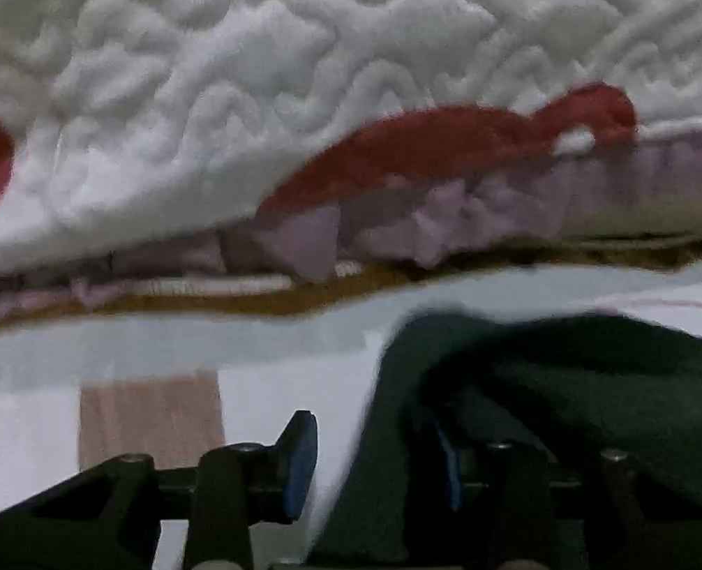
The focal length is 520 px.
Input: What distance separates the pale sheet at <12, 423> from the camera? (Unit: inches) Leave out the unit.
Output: 7.9
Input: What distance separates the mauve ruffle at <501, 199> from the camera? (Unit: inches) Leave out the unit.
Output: 9.6
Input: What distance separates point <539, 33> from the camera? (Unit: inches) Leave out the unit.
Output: 7.1
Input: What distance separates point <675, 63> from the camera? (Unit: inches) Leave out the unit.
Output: 7.4
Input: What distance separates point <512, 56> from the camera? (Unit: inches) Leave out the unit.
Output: 7.3
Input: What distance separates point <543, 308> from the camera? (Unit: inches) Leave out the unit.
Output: 10.5
